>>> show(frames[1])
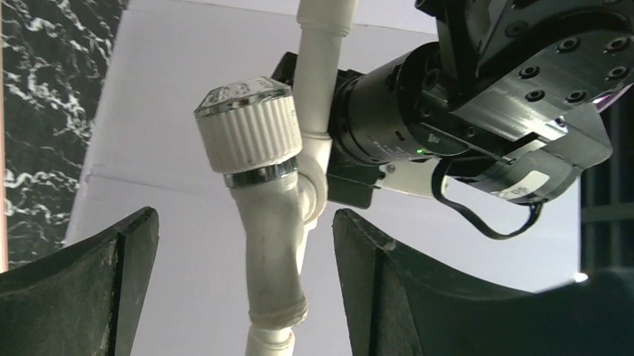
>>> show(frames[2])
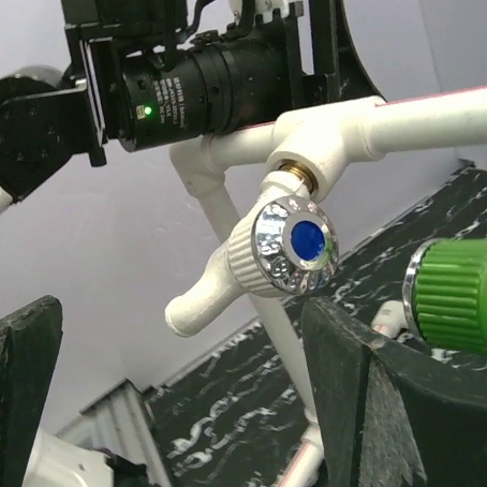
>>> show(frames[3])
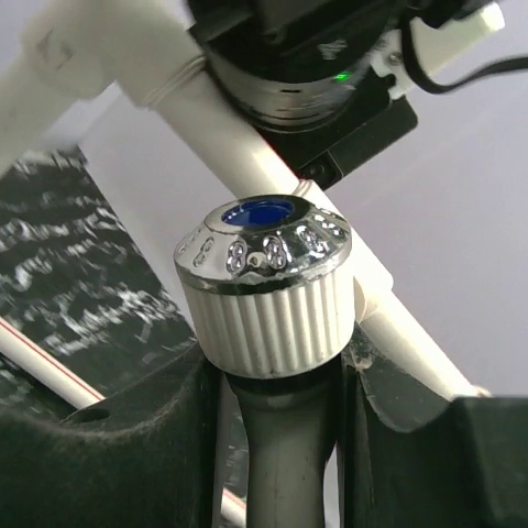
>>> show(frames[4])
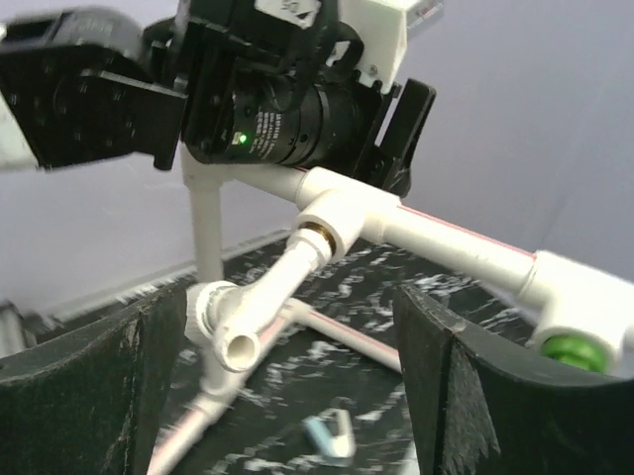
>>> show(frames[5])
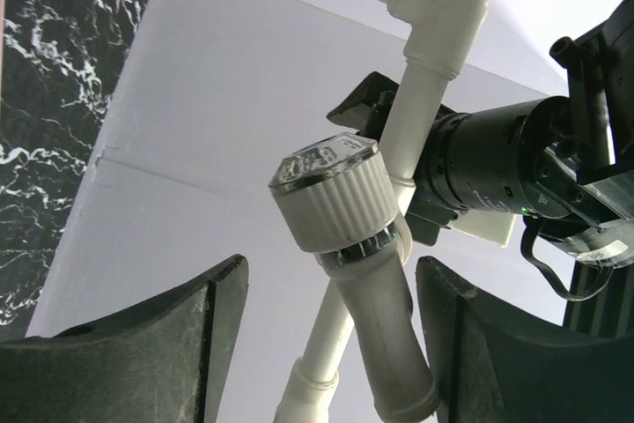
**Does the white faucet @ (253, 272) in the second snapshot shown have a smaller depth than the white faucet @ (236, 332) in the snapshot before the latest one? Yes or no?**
yes

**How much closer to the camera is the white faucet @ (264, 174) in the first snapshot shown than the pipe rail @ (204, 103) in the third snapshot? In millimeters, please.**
40 mm

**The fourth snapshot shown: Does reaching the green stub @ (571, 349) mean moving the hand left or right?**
right

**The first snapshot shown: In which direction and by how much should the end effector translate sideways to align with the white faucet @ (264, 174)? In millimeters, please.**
right by 8 mm

